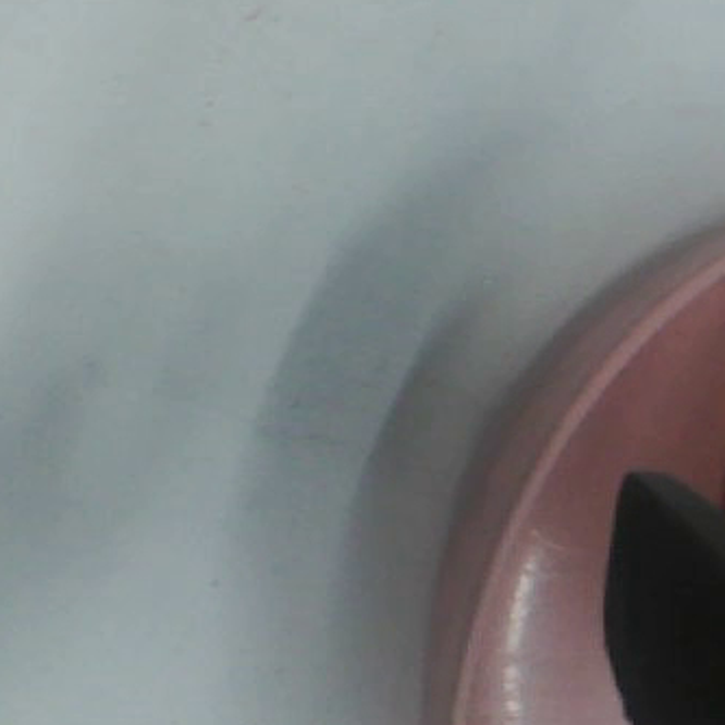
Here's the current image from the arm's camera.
Where along the depth axis is the pink plate at (643, 386), counting from the camera in centimeters? -> Its depth is about 22 cm.
gripper has to go right for the pink plate at (643, 386)? -> Yes
